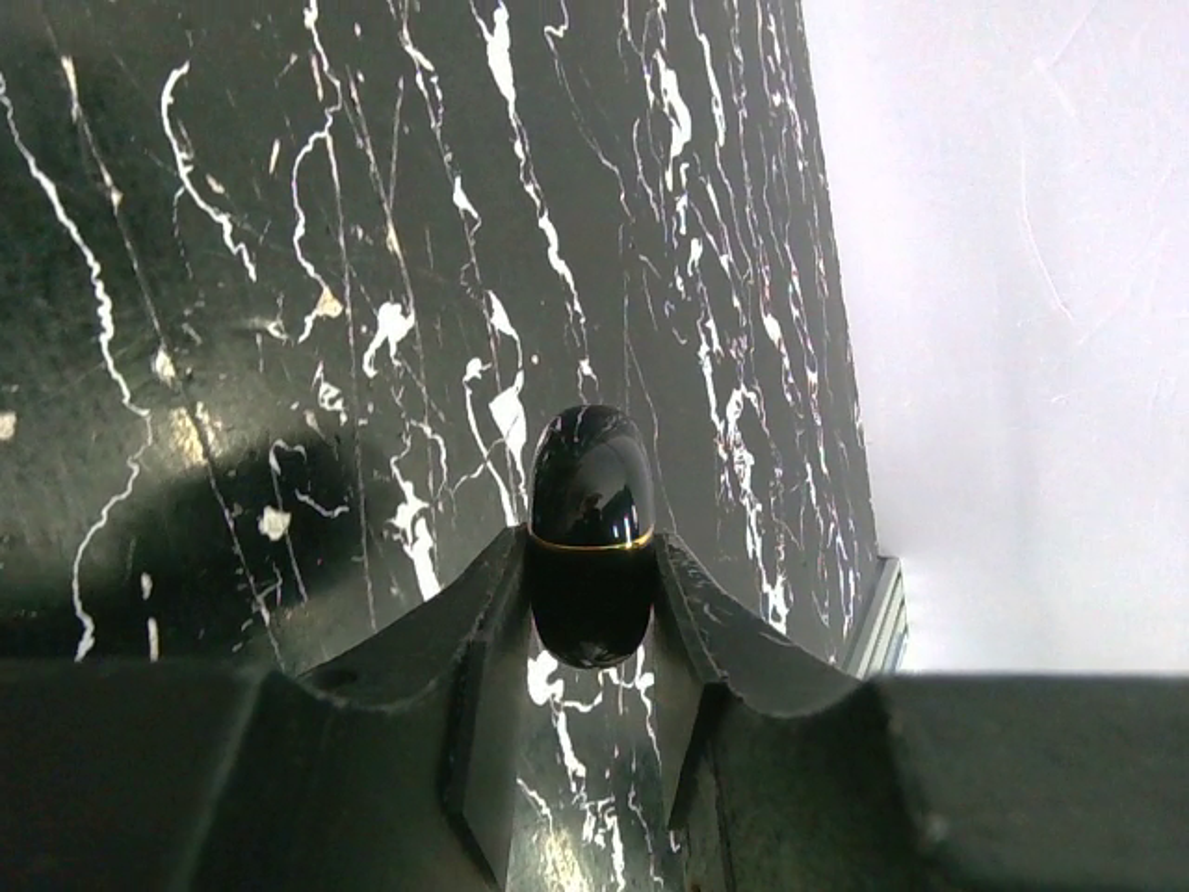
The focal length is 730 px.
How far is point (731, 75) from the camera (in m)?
0.380
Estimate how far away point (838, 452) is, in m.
0.523
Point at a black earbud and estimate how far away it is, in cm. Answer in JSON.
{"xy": [591, 519], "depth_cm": 12.5}
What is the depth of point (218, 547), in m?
0.136
